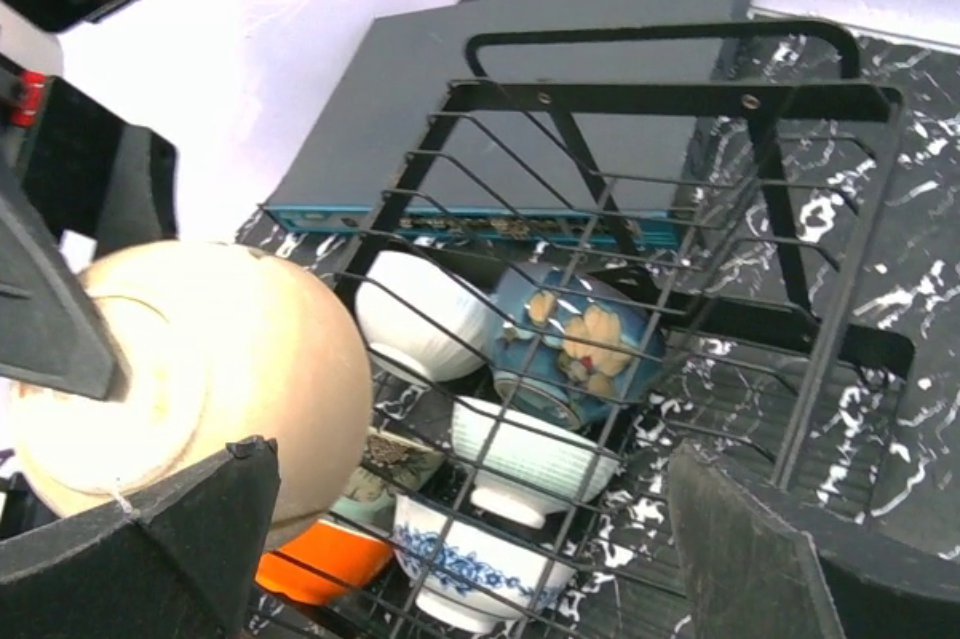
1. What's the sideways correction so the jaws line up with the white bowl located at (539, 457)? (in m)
right 0.029 m
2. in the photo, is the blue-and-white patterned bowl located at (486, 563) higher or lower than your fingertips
lower
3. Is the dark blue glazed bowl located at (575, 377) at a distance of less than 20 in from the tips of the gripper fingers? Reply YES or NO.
YES
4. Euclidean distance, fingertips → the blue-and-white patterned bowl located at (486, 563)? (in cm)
about 24.4 cm
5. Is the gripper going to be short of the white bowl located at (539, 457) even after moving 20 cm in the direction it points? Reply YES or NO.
NO
